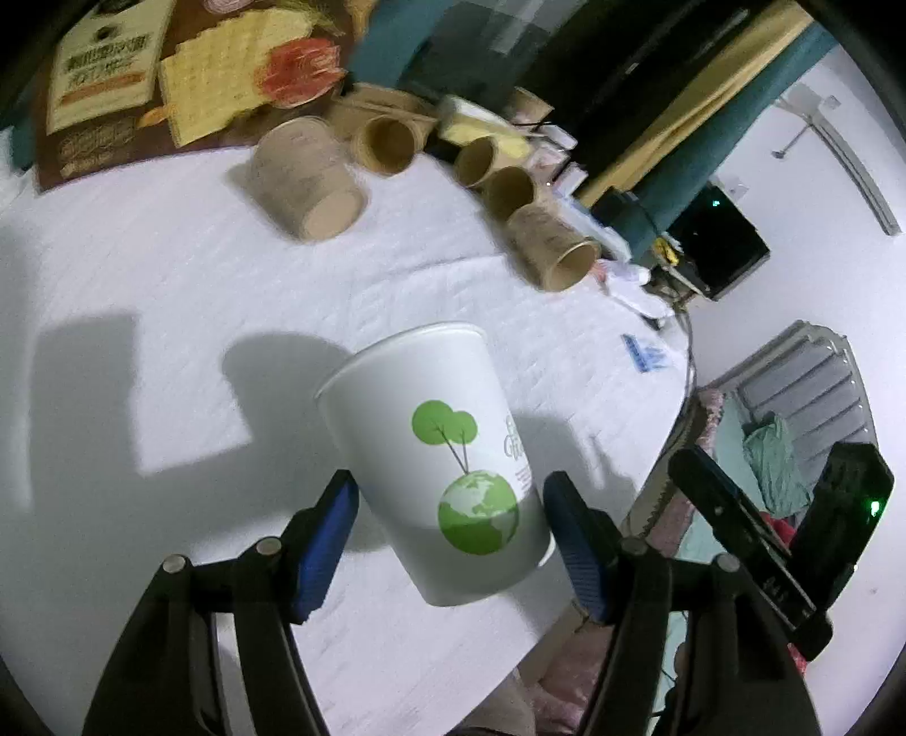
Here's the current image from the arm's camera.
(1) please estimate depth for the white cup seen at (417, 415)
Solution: It's 9.7 centimetres away.
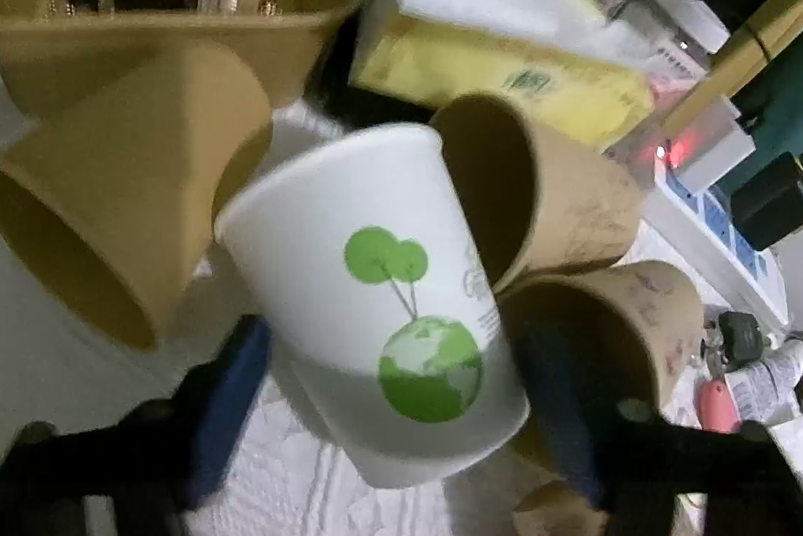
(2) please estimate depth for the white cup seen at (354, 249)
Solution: It's 9.8 centimetres away.
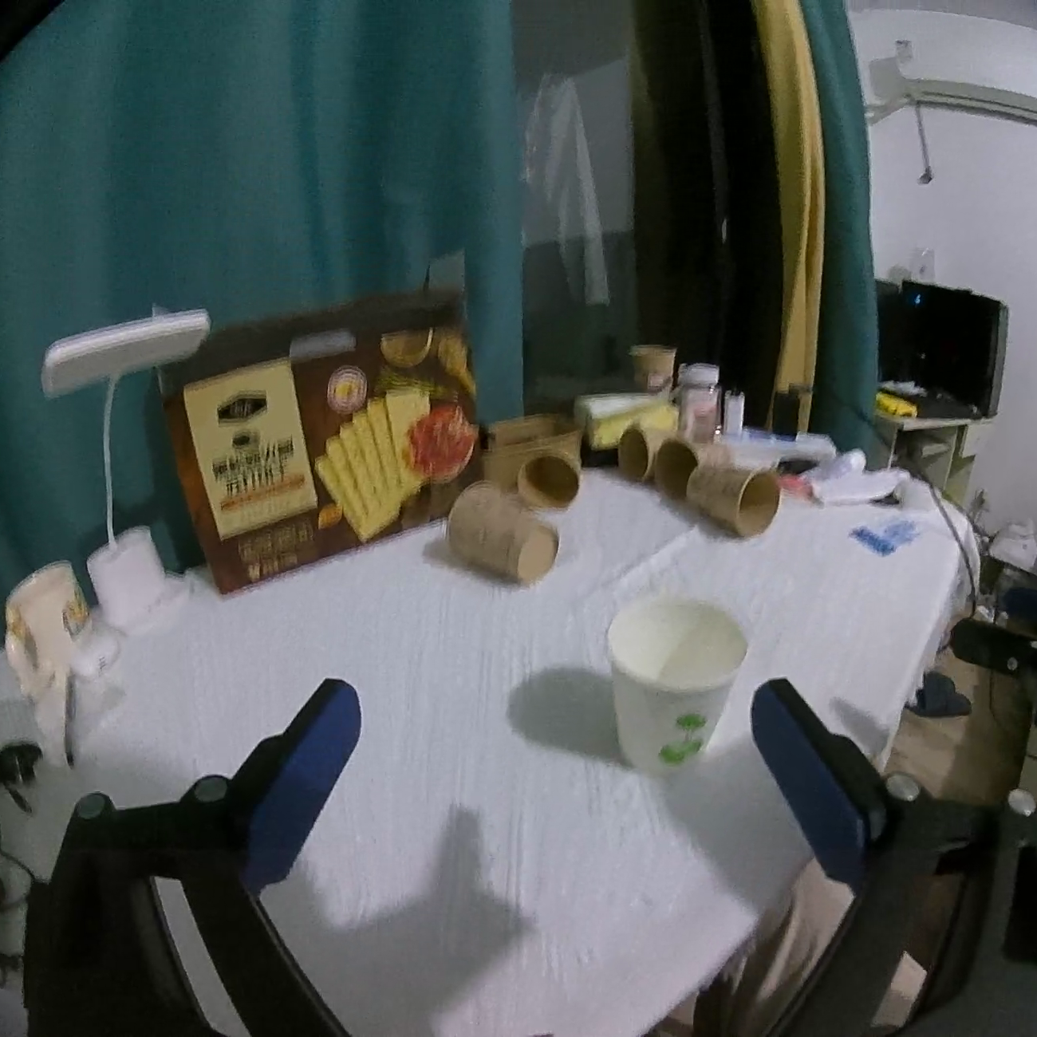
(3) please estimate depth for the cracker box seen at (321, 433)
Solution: It's 43.9 centimetres away.
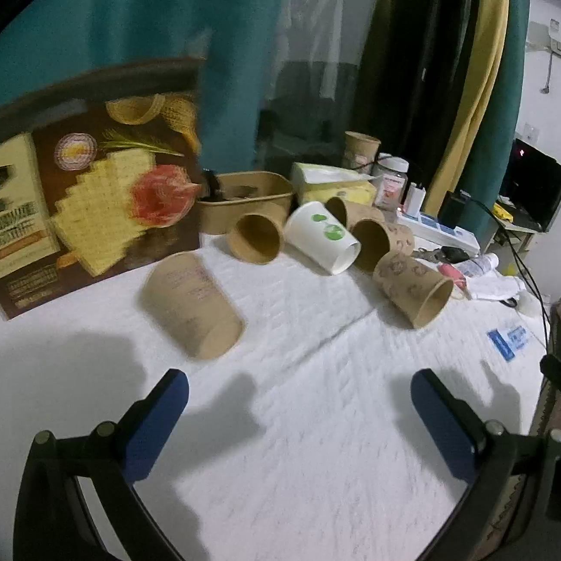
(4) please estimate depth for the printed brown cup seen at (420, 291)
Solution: It's 26.5 centimetres away.
